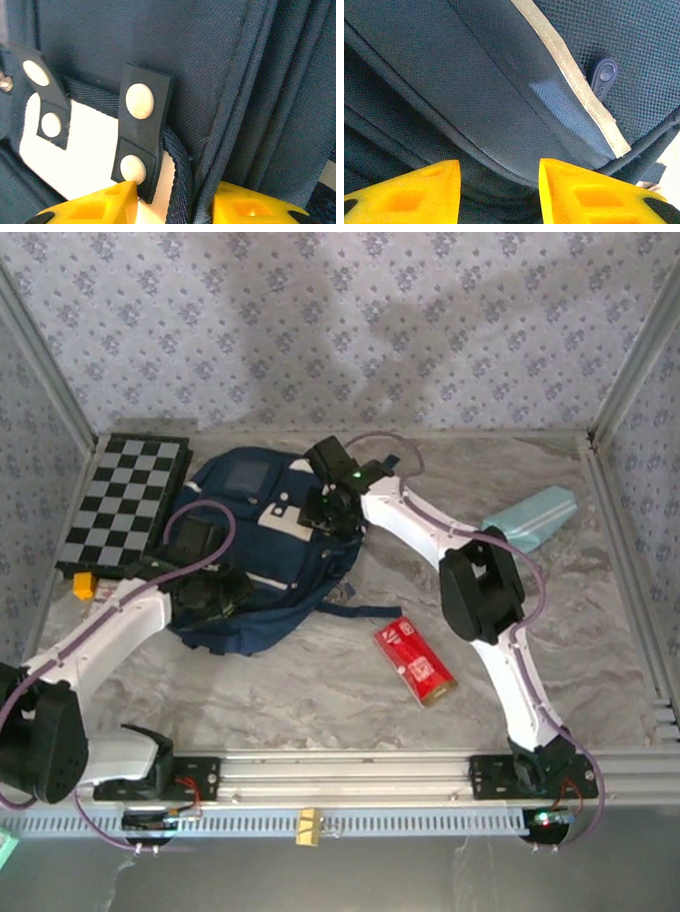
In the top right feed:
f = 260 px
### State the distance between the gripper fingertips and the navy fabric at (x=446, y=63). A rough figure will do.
2 in

